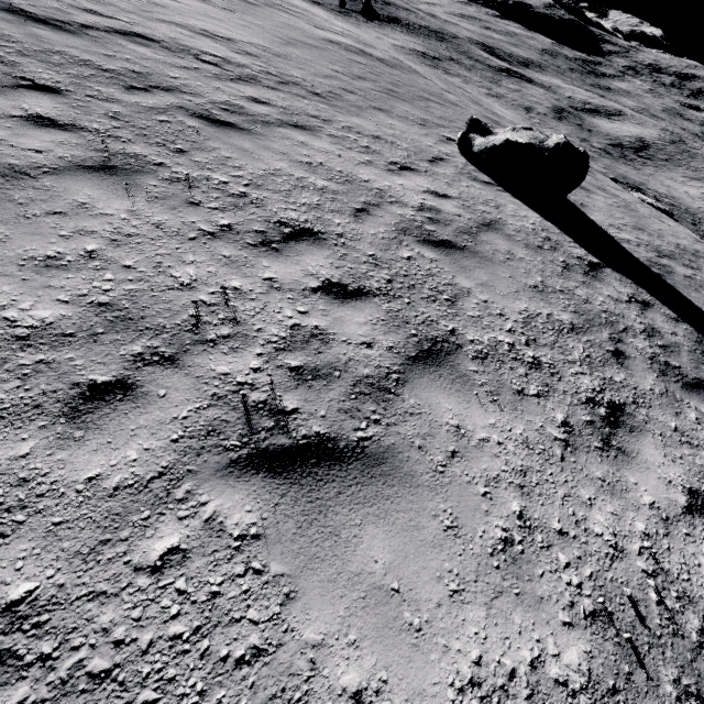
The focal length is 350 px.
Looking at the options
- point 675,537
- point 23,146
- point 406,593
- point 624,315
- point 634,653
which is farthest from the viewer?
point 624,315

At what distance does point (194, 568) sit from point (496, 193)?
876cm

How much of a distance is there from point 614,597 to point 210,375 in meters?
3.26

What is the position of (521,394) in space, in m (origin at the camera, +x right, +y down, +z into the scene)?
(1.74, 0.43, 3.60)

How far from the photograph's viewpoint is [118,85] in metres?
5.45

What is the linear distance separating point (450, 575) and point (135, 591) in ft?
5.74

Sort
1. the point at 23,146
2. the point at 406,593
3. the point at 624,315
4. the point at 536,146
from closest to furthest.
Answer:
the point at 406,593 < the point at 23,146 < the point at 624,315 < the point at 536,146

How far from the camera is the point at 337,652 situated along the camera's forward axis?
1.78 m

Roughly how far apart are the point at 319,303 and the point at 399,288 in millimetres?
1128

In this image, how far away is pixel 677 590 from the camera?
266 cm

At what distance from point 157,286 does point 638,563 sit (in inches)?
175

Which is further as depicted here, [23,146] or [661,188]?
[661,188]

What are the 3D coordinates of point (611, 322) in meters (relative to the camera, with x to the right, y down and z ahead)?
(3.98, -0.45, 5.41)

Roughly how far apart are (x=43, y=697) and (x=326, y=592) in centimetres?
121

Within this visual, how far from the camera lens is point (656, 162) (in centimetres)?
6919

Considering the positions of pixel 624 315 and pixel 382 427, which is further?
pixel 624 315

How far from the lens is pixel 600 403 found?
12.9 feet

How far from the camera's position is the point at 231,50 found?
8.96m

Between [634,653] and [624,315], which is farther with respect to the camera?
[624,315]

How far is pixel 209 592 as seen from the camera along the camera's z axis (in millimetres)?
1783

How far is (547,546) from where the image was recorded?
2.55m

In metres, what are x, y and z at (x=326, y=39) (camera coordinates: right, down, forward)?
(-1.12, -13.57, 15.26)

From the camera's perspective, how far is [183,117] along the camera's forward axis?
17.8 ft
